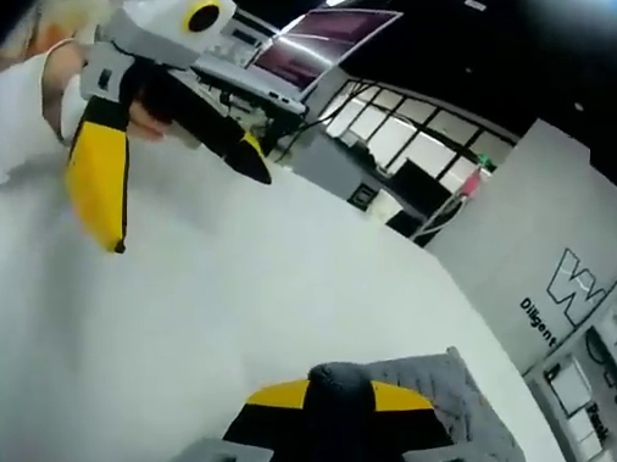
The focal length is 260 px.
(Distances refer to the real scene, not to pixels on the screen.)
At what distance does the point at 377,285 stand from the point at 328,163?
2.20 metres

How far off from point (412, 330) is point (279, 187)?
31.6cm

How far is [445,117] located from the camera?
3.58 metres

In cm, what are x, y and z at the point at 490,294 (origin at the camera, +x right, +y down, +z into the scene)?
(170.9, 55.1, 193.1)

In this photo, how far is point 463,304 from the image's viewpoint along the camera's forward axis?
0.66 m

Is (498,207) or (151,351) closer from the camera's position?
(151,351)

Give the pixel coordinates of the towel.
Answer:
(463, 418)

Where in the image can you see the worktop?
[110,363]

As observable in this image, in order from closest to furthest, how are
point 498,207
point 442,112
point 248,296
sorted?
point 248,296
point 498,207
point 442,112

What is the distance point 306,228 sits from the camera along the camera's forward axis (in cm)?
37.2

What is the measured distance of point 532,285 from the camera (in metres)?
1.63

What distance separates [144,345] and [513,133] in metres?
3.99

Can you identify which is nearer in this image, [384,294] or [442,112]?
[384,294]

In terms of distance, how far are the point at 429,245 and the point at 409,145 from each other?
2306mm

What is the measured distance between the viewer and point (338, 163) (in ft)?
7.61

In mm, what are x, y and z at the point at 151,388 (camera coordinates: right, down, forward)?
(-83, 76, 95)

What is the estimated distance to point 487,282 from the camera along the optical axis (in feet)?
6.53

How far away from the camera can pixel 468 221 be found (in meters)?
2.25

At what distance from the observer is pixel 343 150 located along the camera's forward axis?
92.29 inches
